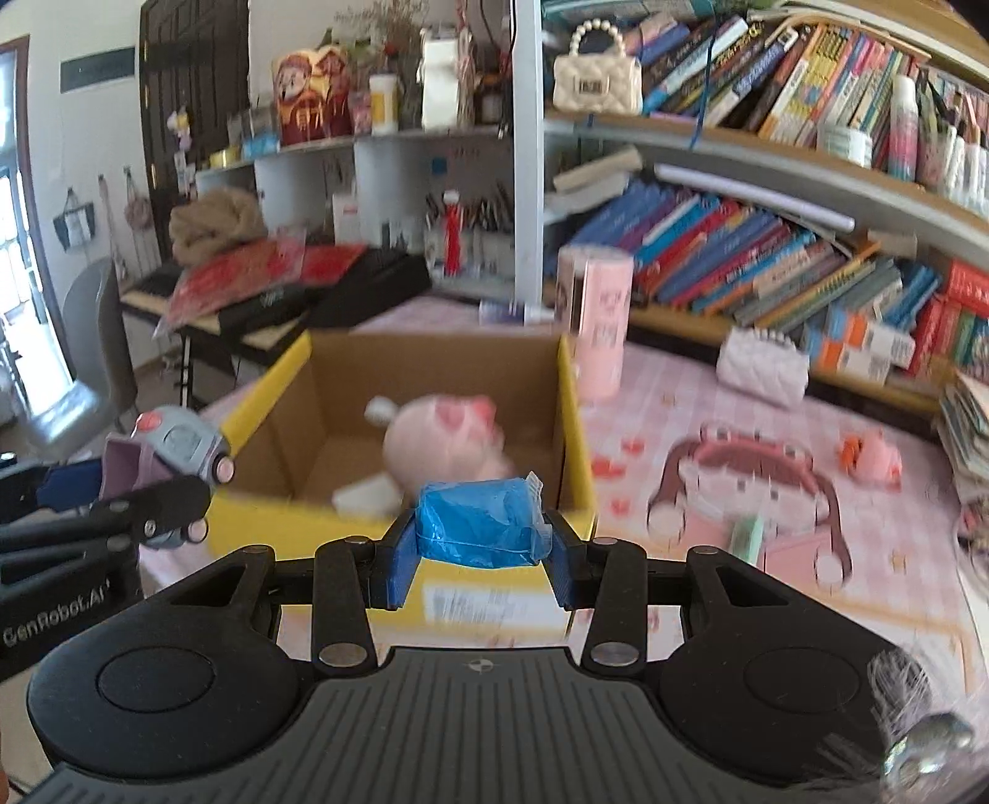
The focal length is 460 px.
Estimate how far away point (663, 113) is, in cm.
51.7
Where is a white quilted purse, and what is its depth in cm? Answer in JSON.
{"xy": [592, 82], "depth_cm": 49.5}
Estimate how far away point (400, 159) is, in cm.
91.9
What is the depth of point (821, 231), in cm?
48.7
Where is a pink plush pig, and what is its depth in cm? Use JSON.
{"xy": [437, 439], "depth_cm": 28.8}
